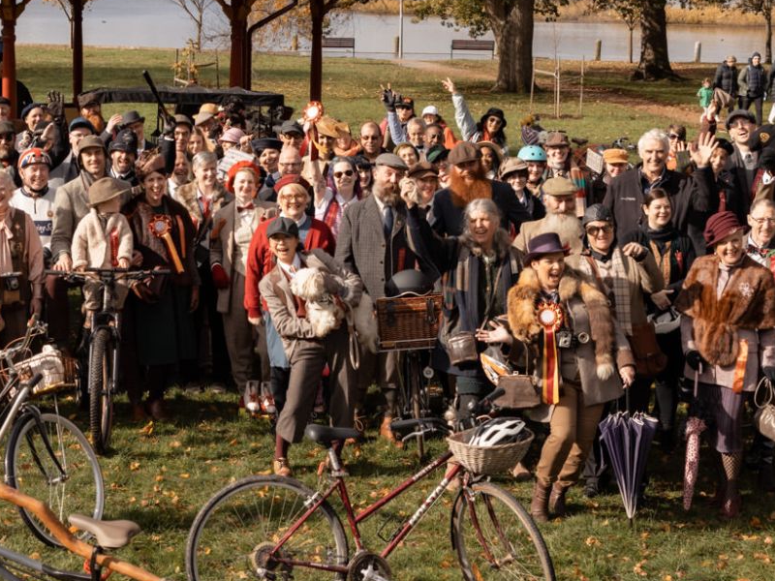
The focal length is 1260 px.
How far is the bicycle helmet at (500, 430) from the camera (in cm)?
600.4
